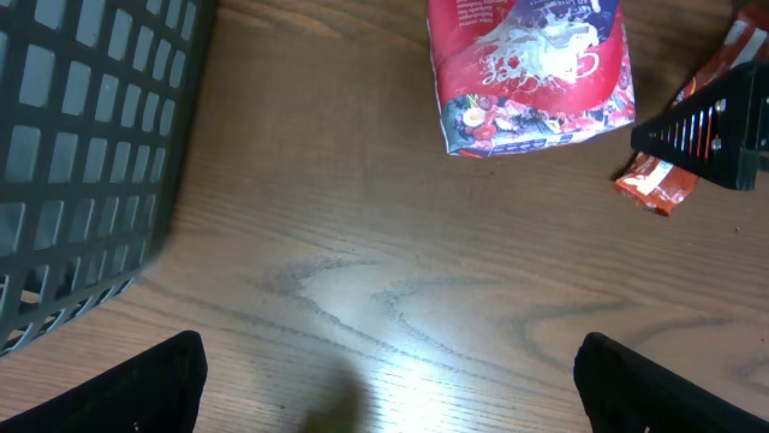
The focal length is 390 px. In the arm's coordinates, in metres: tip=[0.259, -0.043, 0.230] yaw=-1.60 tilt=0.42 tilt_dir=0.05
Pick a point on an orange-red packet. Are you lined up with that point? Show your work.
Orange-red packet: pixel (655, 182)
Spot straight below the gripper: (395, 246)
Offset right in the image: about 0.202 m
Offset up in the image: about 0.056 m
Image right, in the arm's axes = (cos(yaw), sin(yaw)) = (cos(-1.60), sin(-1.60)) = (-0.029, -1.000)
Image up, in the arm's axes = (-sin(yaw), cos(yaw)) = (1.000, -0.029)
Move = offset right * image right + offset up * image up = 0.202 * (-0.029, -1.000) + 0.056 * (1.000, -0.029) = (0.050, -0.204) m
Target = tip + move = (0.259, -0.043) + (0.050, -0.204) = (0.309, -0.247) m
Distance to move = sqrt(0.050^2 + (-0.204)^2) = 0.210 m
Lined up (within 0.02 m)? 0.210 >= 0.02, so no
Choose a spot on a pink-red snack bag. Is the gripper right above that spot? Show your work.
Pink-red snack bag: pixel (532, 59)
Spot straight below the gripper: (395, 246)
Offset right in the image: about 0.092 m
Offset up in the image: about 0.135 m
Image right, in the arm's axes = (cos(yaw), sin(yaw)) = (cos(-1.60), sin(-1.60)) = (-0.029, -1.000)
Image up, in the arm's axes = (-sin(yaw), cos(yaw)) = (1.000, -0.029)
Move = offset right * image right + offset up * image up = 0.092 * (-0.029, -1.000) + 0.135 * (1.000, -0.029) = (0.132, -0.096) m
Target = tip + move = (0.259, -0.043) + (0.132, -0.096) = (0.391, -0.139) m
Distance to move = sqrt(0.132^2 + (-0.096)^2) = 0.163 m
Lined up (within 0.02 m)? 0.163 >= 0.02, so no
